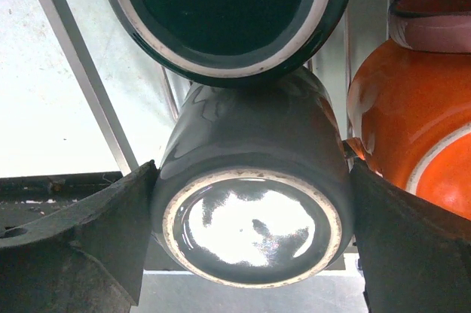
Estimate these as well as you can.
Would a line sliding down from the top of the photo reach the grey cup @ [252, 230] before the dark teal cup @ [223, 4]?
no
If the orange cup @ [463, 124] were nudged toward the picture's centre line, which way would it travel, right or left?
left
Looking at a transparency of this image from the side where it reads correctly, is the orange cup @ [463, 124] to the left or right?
right
